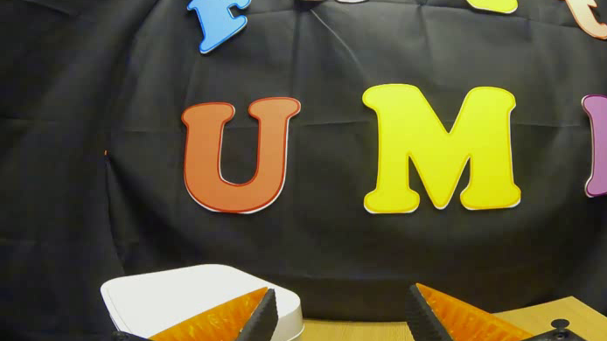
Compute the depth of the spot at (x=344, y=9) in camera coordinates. It's roughly 60.0 centimeters from the lens.
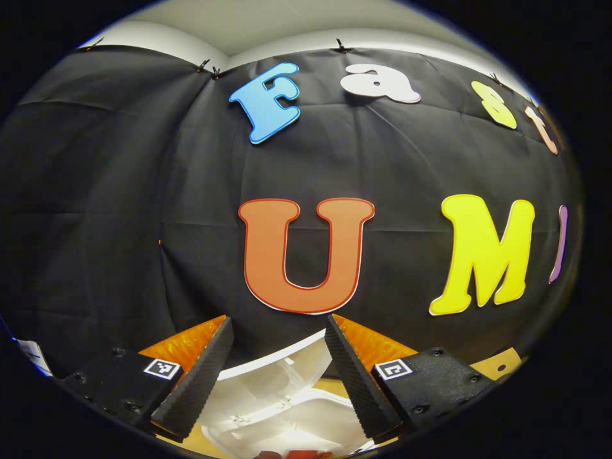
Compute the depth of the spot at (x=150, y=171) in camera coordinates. It's roughly 41.7 centimeters from the lens.
